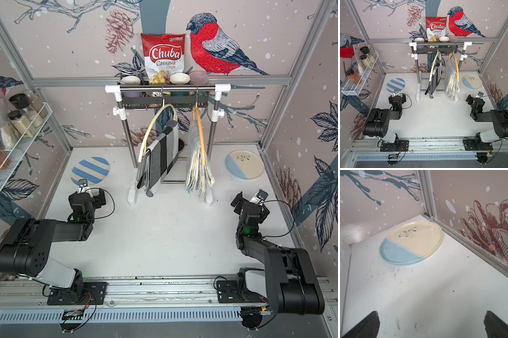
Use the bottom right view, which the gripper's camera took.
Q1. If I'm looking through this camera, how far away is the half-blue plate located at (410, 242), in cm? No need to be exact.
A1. 34 cm.

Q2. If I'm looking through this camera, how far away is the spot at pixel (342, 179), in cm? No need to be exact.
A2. 39 cm.

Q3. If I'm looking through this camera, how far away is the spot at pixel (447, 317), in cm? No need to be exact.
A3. 18 cm.

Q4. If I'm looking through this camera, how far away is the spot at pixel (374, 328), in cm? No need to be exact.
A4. 9 cm.

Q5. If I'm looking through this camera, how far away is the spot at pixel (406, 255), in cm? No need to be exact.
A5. 30 cm.

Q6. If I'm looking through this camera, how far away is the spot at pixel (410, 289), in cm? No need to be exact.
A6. 23 cm.

